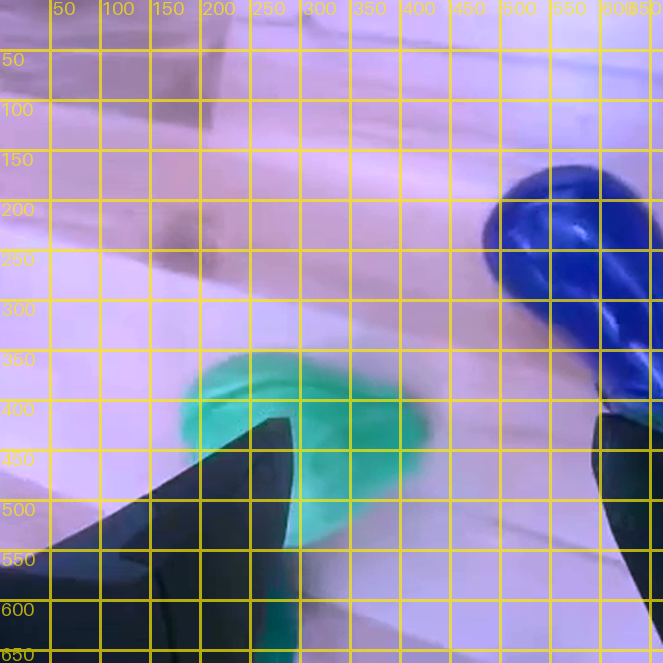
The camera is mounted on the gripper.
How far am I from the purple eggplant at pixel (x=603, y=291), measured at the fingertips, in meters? Approx. 0.047m.
